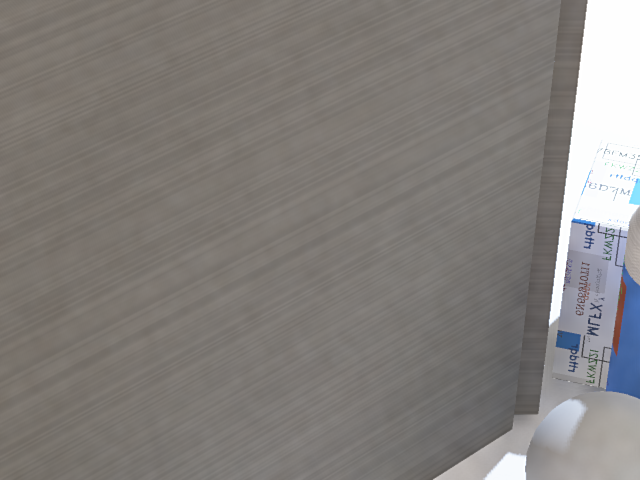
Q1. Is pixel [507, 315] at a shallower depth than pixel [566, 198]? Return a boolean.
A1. true

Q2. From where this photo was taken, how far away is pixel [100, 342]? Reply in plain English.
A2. The distance between the lens and pixel [100, 342] is 74.3cm.

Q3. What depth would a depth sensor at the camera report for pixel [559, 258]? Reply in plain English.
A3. Relative to the camera, pixel [559, 258] sits at a depth of 105.0cm.

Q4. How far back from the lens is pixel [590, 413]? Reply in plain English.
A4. The camera is separated from pixel [590, 413] by 86.9cm.

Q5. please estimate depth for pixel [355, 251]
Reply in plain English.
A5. Pixel [355, 251] sits 82.1cm from the camera.

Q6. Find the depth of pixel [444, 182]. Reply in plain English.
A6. The distance from the camera to pixel [444, 182] is 84.3cm.

